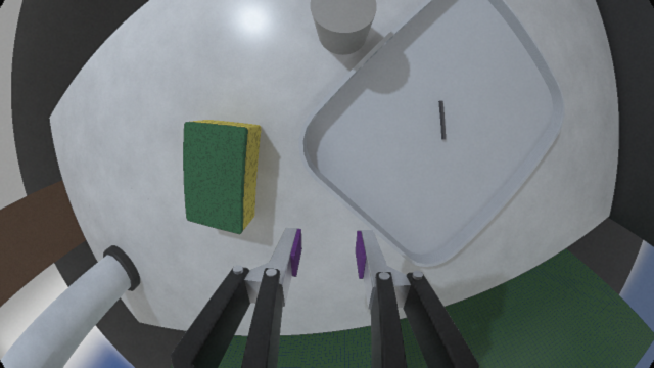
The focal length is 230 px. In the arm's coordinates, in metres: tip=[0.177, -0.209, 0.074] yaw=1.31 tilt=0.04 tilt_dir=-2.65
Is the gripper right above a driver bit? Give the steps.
Driver bit: at (442, 120)
Where the gripper would land: (333, 189)
Gap right in the picture ≈ 0.100 m
Gap up in the picture ≈ 0.073 m
Picture right, in the arm's axes = (cos(yaw), sin(yaw)) = (cos(1.31), sin(1.31)) = (0.258, 0.966)
Picture up, in the arm's axes = (-sin(yaw), cos(yaw)) = (-0.966, 0.258)
Move = gap right * picture right + gap up * picture up = 0.100 * (0.258, 0.966) + 0.073 * (-0.966, 0.258) = (-0.045, 0.115) m
Target = tip + move = (0.177, -0.209) + (-0.045, 0.115) = (0.132, -0.094) m
Length of the move = sqrt((-0.045)^2 + 0.115^2) = 0.123 m
Lined up (within 0.02 m)? 0.123 >= 0.02, so no
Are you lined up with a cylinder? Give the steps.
Cylinder: at (342, 24)
Where the gripper would land: (333, 189)
Gap right in the picture ≈ 0.005 m
Gap up in the picture ≈ 0.133 m
Picture right, in the arm's axes = (cos(yaw), sin(yaw)) = (cos(1.31), sin(1.31)) = (0.258, 0.966)
Picture up, in the arm's axes = (-sin(yaw), cos(yaw)) = (-0.966, 0.258)
Move = gap right * picture right + gap up * picture up = 0.005 * (0.258, 0.966) + 0.133 * (-0.966, 0.258) = (-0.127, 0.039) m
Target = tip + move = (0.177, -0.209) + (-0.127, 0.039) = (0.050, -0.170) m
Length of the move = sqrt((-0.127)^2 + 0.039^2) = 0.133 m
Lined up (within 0.02 m)? 0.133 >= 0.02, so no
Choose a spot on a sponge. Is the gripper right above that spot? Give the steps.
Sponge: at (221, 173)
Where the gripper would land: (333, 189)
Gap right in the picture ≈ -0.094 m
Gap up in the picture ≈ 0.023 m
Picture right, in the arm's axes = (cos(yaw), sin(yaw)) = (cos(1.31), sin(1.31)) = (0.258, 0.966)
Picture up, in the arm's axes = (-sin(yaw), cos(yaw)) = (-0.966, 0.258)
Move = gap right * picture right + gap up * picture up = -0.094 * (0.258, 0.966) + 0.023 * (-0.966, 0.258) = (-0.046, -0.085) m
Target = tip + move = (0.177, -0.209) + (-0.046, -0.085) = (0.131, -0.294) m
Length of the move = sqrt((-0.046)^2 + (-0.085)^2) = 0.097 m
Lined up (within 0.02 m)? 0.097 >= 0.02, so no
